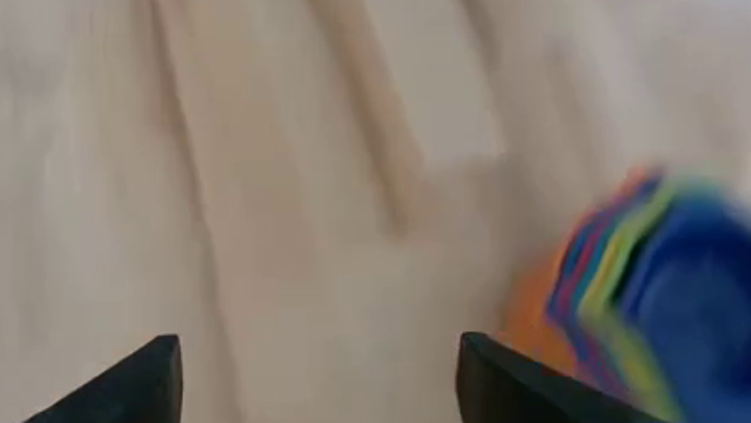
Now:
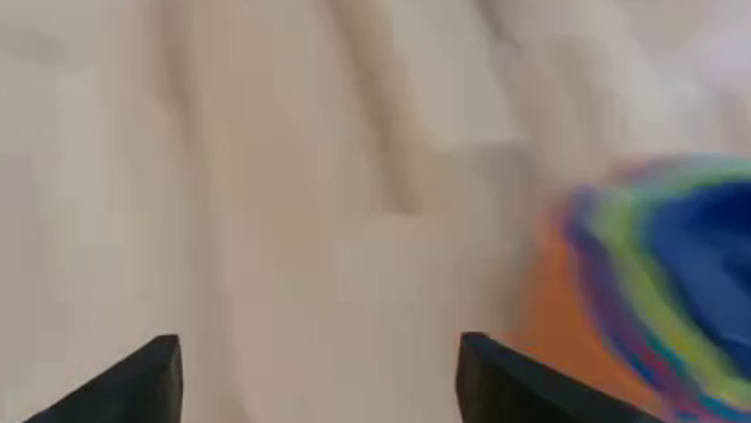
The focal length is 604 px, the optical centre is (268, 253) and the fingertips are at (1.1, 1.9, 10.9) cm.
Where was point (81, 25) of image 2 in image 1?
[59, 43]
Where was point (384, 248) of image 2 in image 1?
[380, 264]
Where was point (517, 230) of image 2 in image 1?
[509, 244]
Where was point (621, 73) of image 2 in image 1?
[608, 82]
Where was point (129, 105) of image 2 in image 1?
[117, 127]
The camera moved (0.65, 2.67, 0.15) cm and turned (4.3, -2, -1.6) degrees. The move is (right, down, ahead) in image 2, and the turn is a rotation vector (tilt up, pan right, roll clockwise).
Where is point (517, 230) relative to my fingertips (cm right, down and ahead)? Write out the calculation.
Match in image 1: (509, 244)
Lens distortion: small
Without the rotation = (509, 244) rotated by (-4.3, 2, 1.6) degrees = (534, 297)
Disparity in y = 297 - 230 = 67 px
Pixels from centre = 297 - 253 = 44 px
Depth = (focal length * move down - pixels from centre * move ahead) / disparity = (604 * 2.67 - 44 * 0.15) / 67 = (1612.68 - 6.6) / 67 = 1606.08 / 67 = 24.0 cm
Right of the camera = (x - centre x) * depth / focal length = (517 - 268) * 24.0 / 604 = 9.9 cm
Down from the camera = (y - centre y) * depth / focal length = (230 - 253) * 24.0 / 604 = -0.9 cm
From the fingertips = (right, down, depth) - fingertips = (9.9, -0.9, 24.0) - (1.1, 1.9, 10.9) = (8.8, -2.8, 13.1) cm
Between the fingers? no
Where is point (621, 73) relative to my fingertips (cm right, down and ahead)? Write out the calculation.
Match in image 1: (608, 82)
Lens distortion: small
Without the rotation = (608, 82) rotated by (-4.3, 2, 1.6) degrees = (634, 137)
Disparity in y = 137 - 73 = 64 px
Pixels from centre = 137 - 253 = -116 px
Depth = (focal length * move down - pixels from centre * move ahead) / disparity = (604 * 2.67 - (-116) * 0.15) / 64 = (1612.68 - (-17.4)) / 64 = 1630.08 / 64 = 25.5 cm
Right of the camera ≈ 15.1 cm
Down from the camera ≈ -7.7 cm
From the fingertips = (right, down, depth) - fingertips = (15.1, -7.7, 25.5) - (1.1, 1.9, 10.9) = (14.0, -9.6, 14.6) cm
Between the fingers? no
